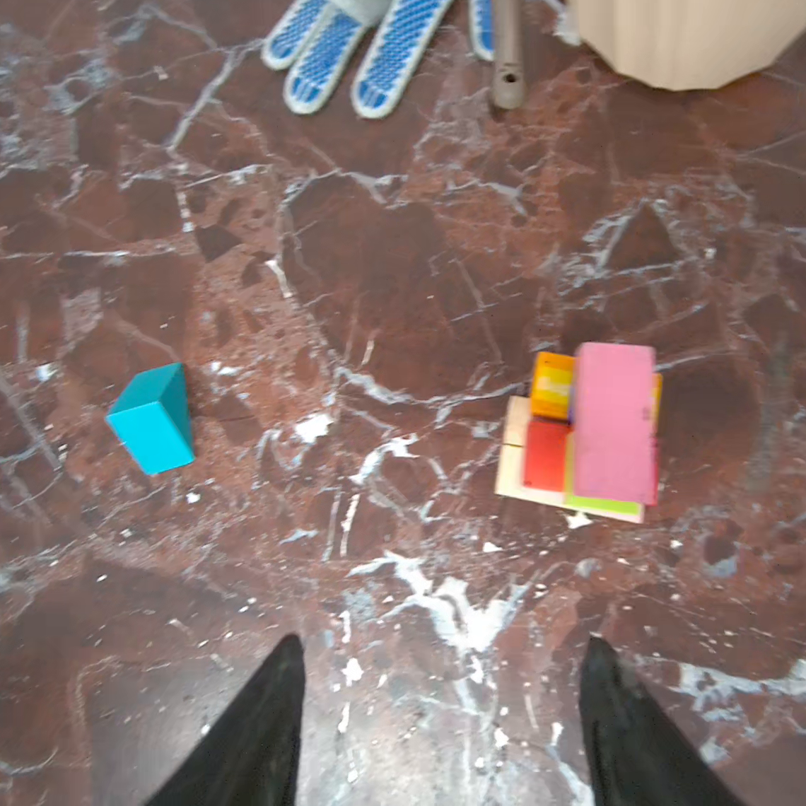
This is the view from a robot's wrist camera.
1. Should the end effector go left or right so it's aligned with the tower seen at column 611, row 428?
right
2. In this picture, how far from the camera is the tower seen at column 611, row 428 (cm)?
approx. 19.6 cm
